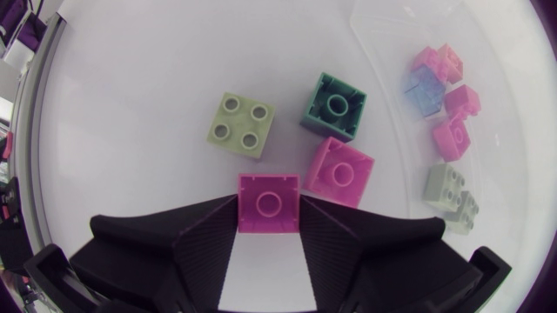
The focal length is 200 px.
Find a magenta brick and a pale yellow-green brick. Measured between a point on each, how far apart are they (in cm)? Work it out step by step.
Magenta brick: at (267, 202), depth: about 9.2 cm
Pale yellow-green brick: at (239, 124), depth: about 10.7 cm
Difference across the image: about 4.1 cm
Depth difference = 10.7 - 9.2 = 1.5 cm
Total distance = sqrt(difference across the image^2 + depth difference^2) = sqrt(4.1^2 + 1.5^2) = 4.4 cm
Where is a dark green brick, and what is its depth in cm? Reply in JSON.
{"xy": [335, 106], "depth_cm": 11.5}
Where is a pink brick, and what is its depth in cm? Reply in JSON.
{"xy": [338, 170], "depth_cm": 10.6}
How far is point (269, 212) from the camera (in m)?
0.091
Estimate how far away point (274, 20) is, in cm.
14.1
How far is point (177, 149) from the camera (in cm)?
12.1
